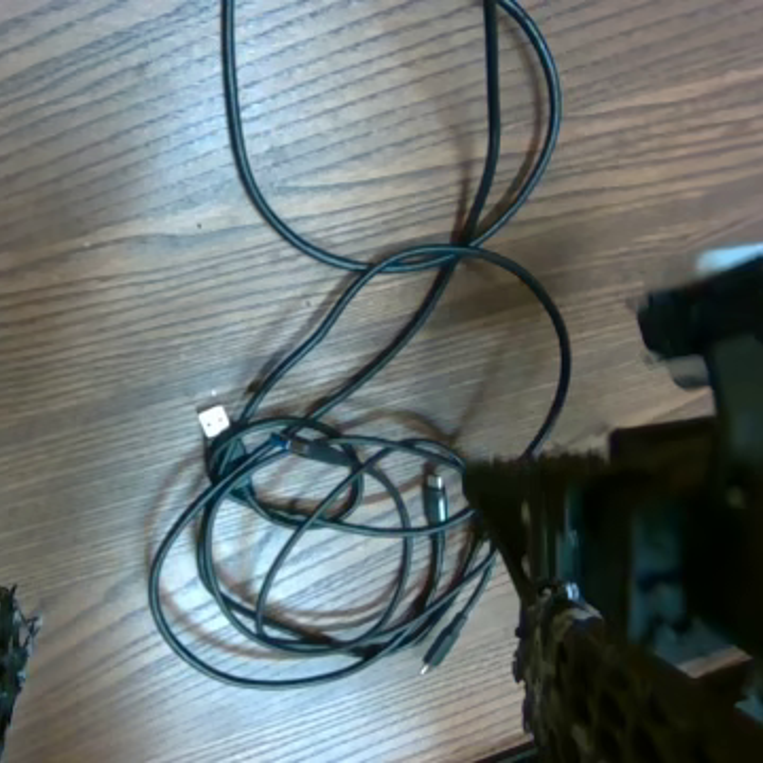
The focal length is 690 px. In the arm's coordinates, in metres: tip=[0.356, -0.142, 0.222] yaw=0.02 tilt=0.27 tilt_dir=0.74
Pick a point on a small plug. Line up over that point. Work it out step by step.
Small plug: pixel (437, 653)
Going straight down, the gripper lands at: (175, 320)
Error right in the picture ≈ 0.144 m
Error up in the picture ≈ -0.201 m
Picture right, in the arm's axes = (cos(yaw), sin(yaw)) = (cos(0.02), sin(0.02)) = (1.000, 0.020)
Picture up, in the arm's axes = (-sin(yaw), cos(yaw)) = (-0.020, 1.000)
Move = error right × picture right + error up × picture up = 0.144 × (1.000, 0.020) + (-0.201) × (-0.020, 1.000) = (0.148, -0.198) m
New position = tip + move = (0.356, -0.142) + (0.148, -0.198) = (0.504, -0.340) m
Distance to move = √(0.148² + (-0.198)²) = 0.247 m
Lined up before the move (within 0.02 m)? 0.247 ≥ 0.02, so no
